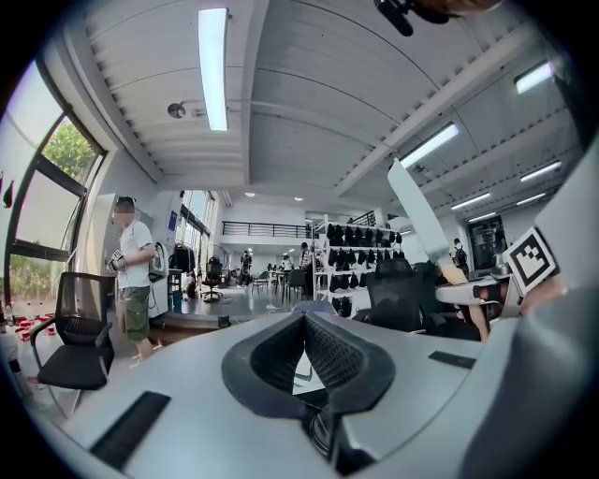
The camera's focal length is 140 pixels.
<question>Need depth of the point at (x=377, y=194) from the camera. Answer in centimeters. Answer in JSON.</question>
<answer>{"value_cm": 332.6}</answer>
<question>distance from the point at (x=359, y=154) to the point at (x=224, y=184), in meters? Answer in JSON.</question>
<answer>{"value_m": 2.452}</answer>
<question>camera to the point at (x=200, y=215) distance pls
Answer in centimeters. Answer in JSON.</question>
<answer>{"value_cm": 437.7}</answer>
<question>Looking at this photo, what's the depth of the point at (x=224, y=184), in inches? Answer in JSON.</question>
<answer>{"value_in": 91.6}</answer>
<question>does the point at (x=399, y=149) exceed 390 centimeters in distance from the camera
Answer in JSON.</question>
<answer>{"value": false}</answer>
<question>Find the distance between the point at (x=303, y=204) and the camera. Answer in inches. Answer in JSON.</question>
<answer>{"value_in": 185.6}</answer>
